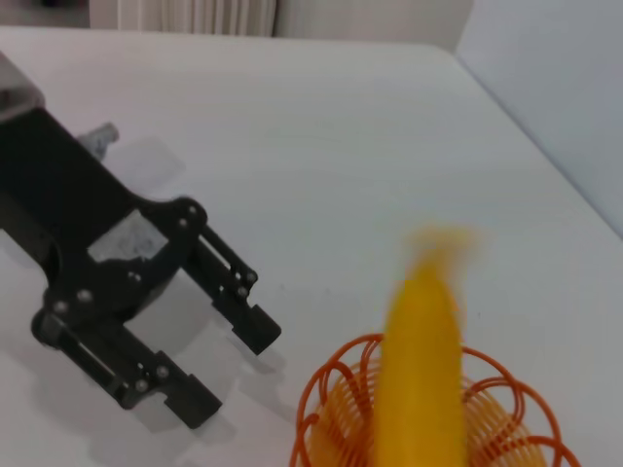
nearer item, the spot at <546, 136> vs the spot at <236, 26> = the spot at <546, 136>
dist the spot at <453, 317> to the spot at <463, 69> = 0.36m
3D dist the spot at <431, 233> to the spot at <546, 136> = 0.19m
